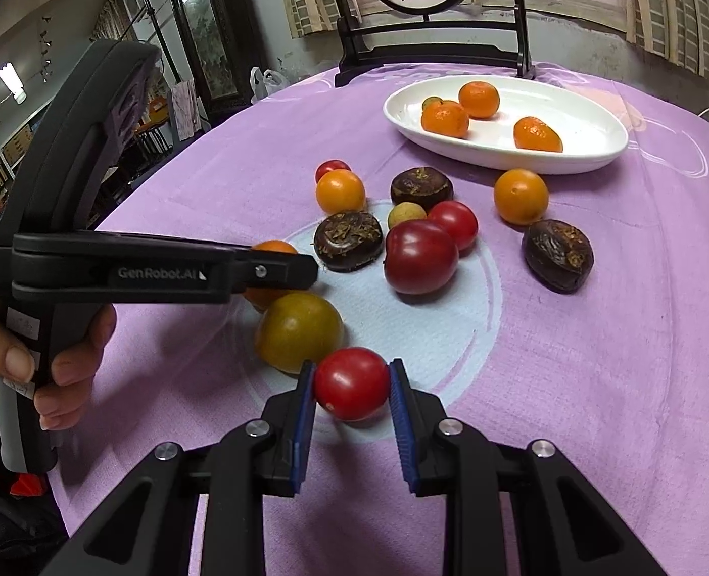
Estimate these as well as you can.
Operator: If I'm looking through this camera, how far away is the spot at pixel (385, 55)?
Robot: 19.0 in
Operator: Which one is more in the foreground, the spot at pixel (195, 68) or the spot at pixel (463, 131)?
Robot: The spot at pixel (463, 131)
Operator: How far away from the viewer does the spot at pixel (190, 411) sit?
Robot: 5.7 in
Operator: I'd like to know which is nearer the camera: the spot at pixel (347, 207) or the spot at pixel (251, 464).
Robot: The spot at pixel (251, 464)
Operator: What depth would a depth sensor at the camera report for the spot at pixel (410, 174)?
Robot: 8.0 in
